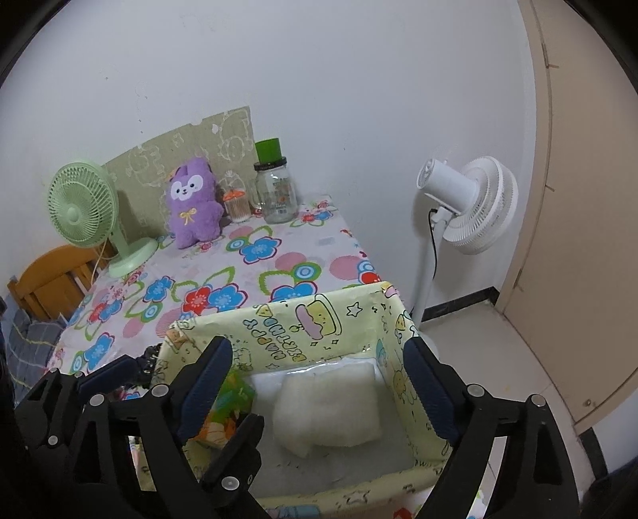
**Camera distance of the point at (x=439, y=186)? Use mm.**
It's about 525 mm away.

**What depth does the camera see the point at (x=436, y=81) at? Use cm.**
The point at (x=436, y=81) sits about 48.8 cm away.

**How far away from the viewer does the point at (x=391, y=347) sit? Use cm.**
Roughly 18.5 cm from the viewpoint.

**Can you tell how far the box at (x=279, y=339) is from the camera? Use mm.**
Looks like 208 mm.

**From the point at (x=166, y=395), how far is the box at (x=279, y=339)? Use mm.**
~146 mm

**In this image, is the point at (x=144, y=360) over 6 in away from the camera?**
Yes

